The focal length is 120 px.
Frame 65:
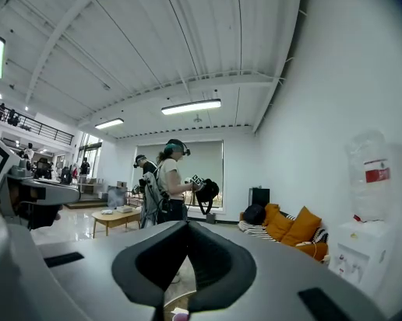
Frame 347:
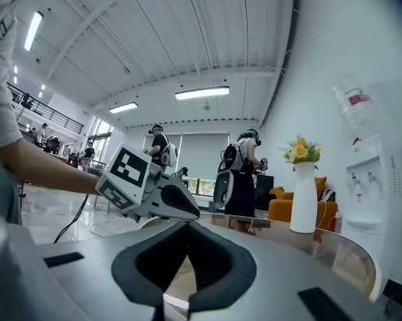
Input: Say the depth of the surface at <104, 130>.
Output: I'd estimate 4.40 m.
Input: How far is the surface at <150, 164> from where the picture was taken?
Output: Looks like 0.20 m.
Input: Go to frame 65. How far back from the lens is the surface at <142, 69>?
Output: Roughly 1.54 m.
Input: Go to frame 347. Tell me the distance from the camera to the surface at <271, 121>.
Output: About 2.77 m.
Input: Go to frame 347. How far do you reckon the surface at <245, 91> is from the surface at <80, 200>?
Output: Somewhere around 4.15 m.
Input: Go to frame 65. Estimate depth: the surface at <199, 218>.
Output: 3.28 m or so.
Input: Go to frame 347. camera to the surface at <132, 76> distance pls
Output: I'd say 2.18 m.
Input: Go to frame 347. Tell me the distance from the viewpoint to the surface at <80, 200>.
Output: About 1.44 m from the camera.
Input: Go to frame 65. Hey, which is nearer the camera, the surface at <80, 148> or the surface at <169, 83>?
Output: The surface at <169, 83>, I think.
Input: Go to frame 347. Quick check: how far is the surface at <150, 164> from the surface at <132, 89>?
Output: Straight line: 3.46 m.
